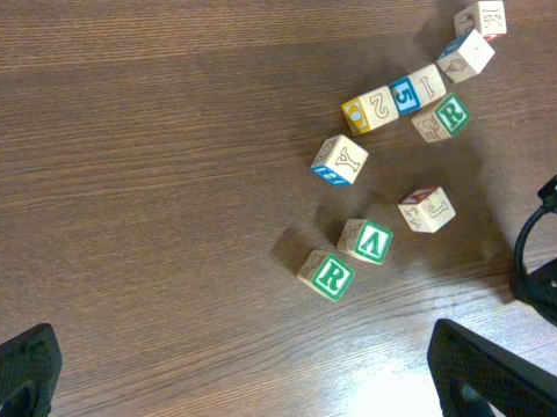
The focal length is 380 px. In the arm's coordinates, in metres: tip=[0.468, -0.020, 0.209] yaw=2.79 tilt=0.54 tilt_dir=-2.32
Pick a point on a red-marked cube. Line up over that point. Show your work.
Red-marked cube: pixel (422, 209)
Going straight down, the gripper lands at: (185, 258)
Offset right in the picture ≈ 0.202 m
Offset up in the picture ≈ 0.043 m
Picture right, in the arm's axes = (cos(yaw), sin(yaw)) = (cos(2.79), sin(2.79)) = (-0.939, 0.344)
Picture up, in the arm's axes = (-sin(yaw), cos(yaw)) = (-0.344, -0.939)
Move = offset right × picture right + offset up × picture up = 0.202 × (-0.939, 0.344) + 0.043 × (-0.344, -0.939) = (-0.204, 0.029) m
Target = tip + move = (0.468, -0.020) + (-0.204, 0.029) = (0.264, 0.009) m
Length of the move = √((-0.204)² + 0.029²) = 0.206 m
Lined up to begin with (within 0.02 m)? 0.206 ≥ 0.02, so no
